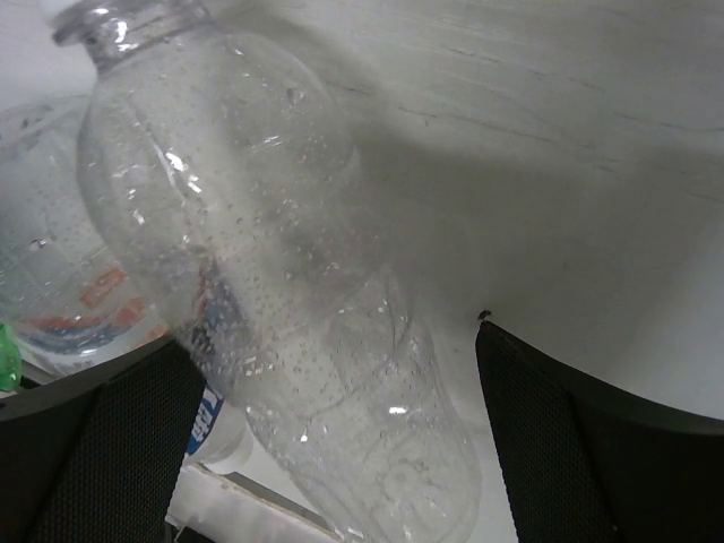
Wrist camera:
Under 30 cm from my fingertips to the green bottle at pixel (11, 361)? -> no
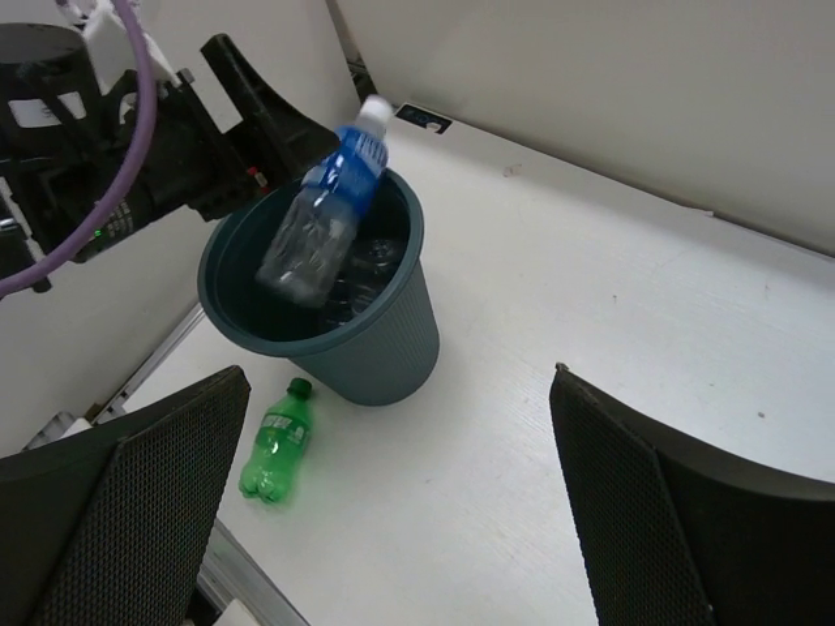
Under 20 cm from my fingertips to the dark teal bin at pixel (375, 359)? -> no
